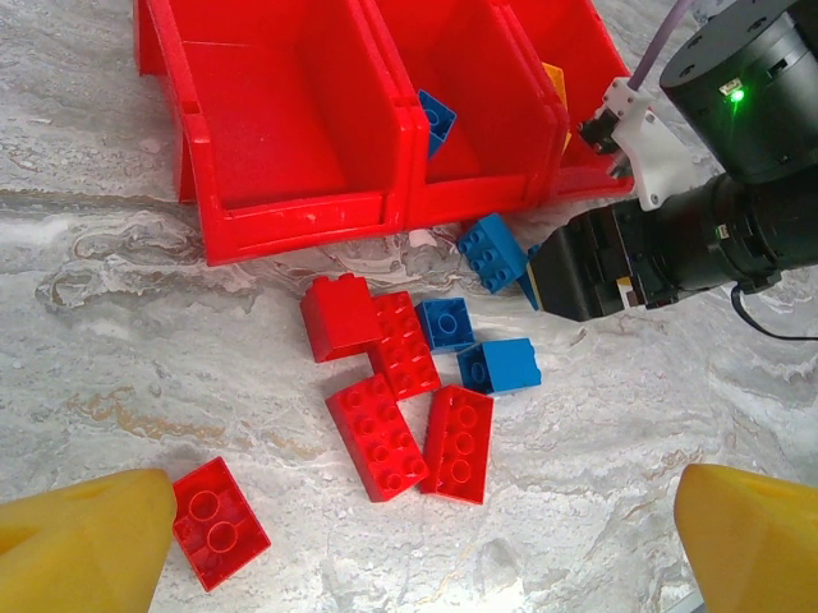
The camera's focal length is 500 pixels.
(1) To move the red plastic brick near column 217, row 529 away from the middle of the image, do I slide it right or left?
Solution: Left.
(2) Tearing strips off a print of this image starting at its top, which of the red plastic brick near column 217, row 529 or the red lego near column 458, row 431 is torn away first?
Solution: The red lego.
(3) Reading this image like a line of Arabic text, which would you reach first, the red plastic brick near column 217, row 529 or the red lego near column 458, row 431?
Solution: The red lego.
